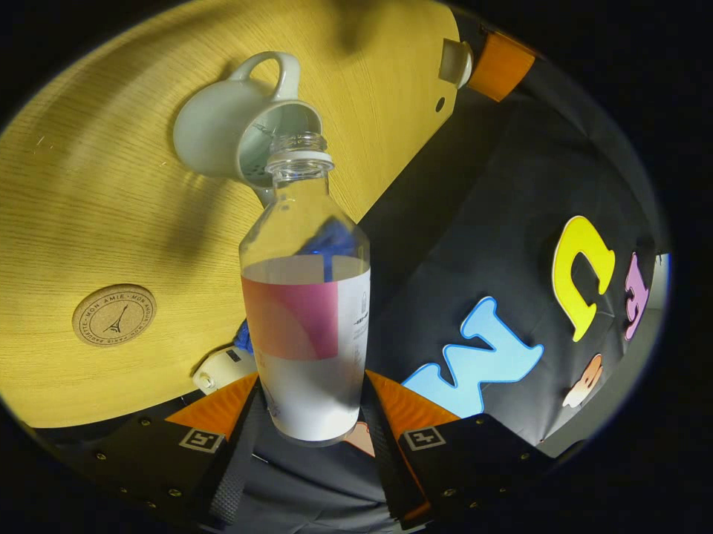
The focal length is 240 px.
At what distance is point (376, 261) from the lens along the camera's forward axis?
511mm

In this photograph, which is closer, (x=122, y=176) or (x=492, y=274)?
(x=122, y=176)

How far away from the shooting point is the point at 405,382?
47.1cm

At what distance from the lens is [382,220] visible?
520 mm

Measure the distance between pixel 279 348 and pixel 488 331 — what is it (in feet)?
1.733

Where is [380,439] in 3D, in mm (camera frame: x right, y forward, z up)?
(14, 69, -75)

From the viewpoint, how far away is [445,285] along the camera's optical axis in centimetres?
48.8

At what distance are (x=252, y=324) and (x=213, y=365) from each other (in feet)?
1.114

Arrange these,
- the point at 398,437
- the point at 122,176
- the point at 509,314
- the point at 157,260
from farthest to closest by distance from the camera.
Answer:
1. the point at 509,314
2. the point at 157,260
3. the point at 122,176
4. the point at 398,437

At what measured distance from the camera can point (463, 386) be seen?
457mm

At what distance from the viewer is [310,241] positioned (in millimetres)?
75

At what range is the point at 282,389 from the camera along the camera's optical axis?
0.086m

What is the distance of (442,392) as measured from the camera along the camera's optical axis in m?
0.459

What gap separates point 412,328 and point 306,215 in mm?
462

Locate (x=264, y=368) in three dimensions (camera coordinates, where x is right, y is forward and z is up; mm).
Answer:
(-37, 86, -49)

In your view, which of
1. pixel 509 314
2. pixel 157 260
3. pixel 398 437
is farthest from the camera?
pixel 509 314

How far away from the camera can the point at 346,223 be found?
85 millimetres

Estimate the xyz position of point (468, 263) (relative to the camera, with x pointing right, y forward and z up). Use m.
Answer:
(0.251, 0.487, 0.010)

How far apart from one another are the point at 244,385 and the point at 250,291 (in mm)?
68

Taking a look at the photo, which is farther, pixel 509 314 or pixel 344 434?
pixel 509 314

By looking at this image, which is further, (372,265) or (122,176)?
(372,265)

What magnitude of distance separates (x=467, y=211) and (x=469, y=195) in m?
0.047

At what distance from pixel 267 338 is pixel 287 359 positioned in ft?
0.039
